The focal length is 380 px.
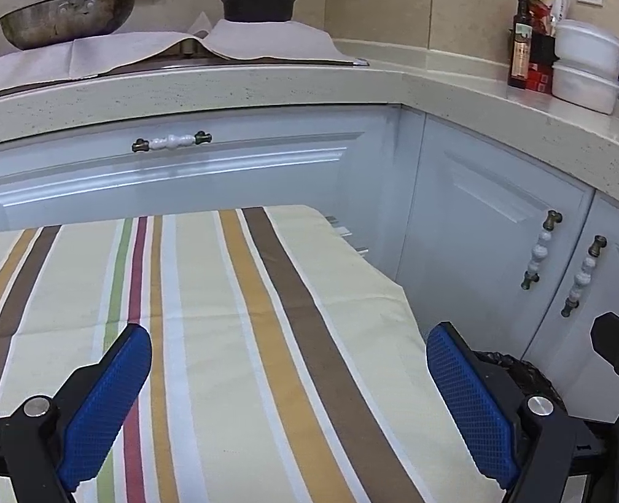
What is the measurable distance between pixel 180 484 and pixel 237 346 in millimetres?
127

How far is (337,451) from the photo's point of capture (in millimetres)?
221

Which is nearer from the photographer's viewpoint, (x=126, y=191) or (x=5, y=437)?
(x=5, y=437)

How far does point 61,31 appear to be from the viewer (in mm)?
495

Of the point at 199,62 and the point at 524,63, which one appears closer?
the point at 199,62

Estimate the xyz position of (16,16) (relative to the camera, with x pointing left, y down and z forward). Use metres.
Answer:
(0.545, -0.431, 0.442)

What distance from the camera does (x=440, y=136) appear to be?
1.973ft

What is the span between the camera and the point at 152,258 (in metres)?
0.393

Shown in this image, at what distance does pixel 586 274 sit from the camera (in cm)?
37.2

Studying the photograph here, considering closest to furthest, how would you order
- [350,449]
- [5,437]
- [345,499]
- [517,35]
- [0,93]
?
[5,437]
[345,499]
[350,449]
[0,93]
[517,35]

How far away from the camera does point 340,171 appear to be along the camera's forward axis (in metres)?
0.685

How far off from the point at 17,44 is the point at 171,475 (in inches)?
30.94

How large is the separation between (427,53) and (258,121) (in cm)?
41.1

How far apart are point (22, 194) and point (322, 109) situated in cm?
50.9

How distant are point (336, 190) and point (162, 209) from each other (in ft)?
1.041

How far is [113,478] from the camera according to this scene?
18.4 cm

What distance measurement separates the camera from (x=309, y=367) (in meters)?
0.284

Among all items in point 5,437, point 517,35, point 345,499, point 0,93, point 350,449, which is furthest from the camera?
point 517,35

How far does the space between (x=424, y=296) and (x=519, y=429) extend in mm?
685

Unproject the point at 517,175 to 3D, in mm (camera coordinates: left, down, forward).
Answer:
(-295, -102, 471)

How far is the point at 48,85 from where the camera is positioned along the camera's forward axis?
420 millimetres

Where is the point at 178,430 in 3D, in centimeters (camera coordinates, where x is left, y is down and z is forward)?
(8.6, 12.1, 22.3)
